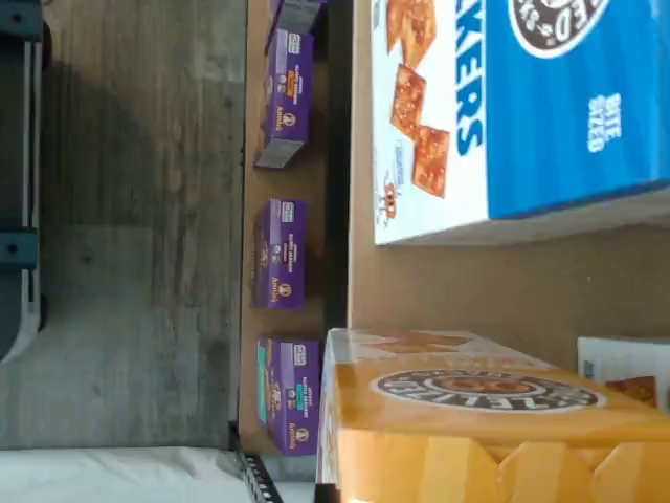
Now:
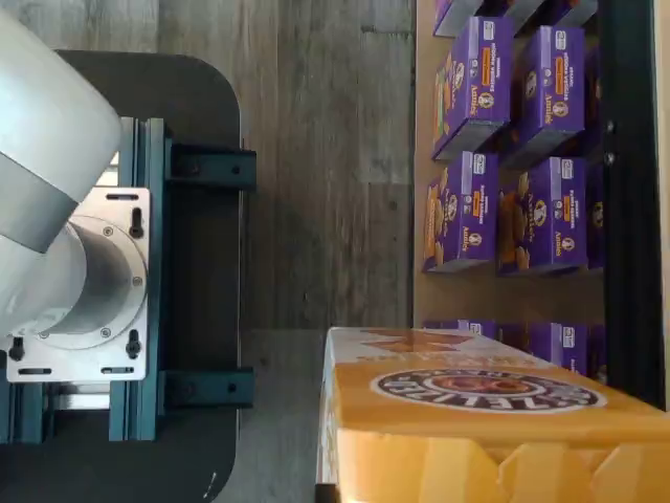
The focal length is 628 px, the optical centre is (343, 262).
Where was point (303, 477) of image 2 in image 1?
[132, 377]
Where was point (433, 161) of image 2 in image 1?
[266, 57]
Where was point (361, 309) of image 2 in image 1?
[194, 209]
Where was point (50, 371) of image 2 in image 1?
out of view
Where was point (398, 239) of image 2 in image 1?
[233, 138]
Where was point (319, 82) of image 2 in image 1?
out of view
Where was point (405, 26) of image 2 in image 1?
out of view
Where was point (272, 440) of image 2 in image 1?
[96, 339]
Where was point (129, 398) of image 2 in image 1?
out of view
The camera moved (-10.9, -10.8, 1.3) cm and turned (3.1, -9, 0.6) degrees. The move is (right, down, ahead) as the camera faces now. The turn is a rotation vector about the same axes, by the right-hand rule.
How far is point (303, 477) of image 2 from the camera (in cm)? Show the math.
In image 1: (132, 377)
Lens distortion: small
Corrected for the turn = (132, 377) rotated by (-3.1, 9, -0.6) degrees = (237, 409)
Shift in y = 409 − 477 = -68 px
Pixels from centre = 409 − 262 = 147 px
Depth = (focal length × move down − pixels from centre × move ahead) ÷ shift = (628 × (-10.8) − 147 × 1.3) ÷ (-68) = (-6782.4 − 191.1) ÷ (-68) = -6973.5 ÷ (-68) = 102.6 cm
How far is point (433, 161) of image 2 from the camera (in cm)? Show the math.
In image 1: (266, 57)
Lens distortion: small
Corrected for the turn = (266, 57) rotated by (-3.1, 9, -0.6) degrees = (364, 96)
Shift in x = 364 − 433 = -69 px
Pixels from centre = 364 − 343 = 21 px
Depth = (focal length × move right − pixels from centre × move ahead) ÷ shift = (628 × (-10.9) − 21 × 1.3) ÷ (-69) = (-6845.2 − 27.3) ÷ (-69) = -6872.5 ÷ (-69) = 99.6 cm
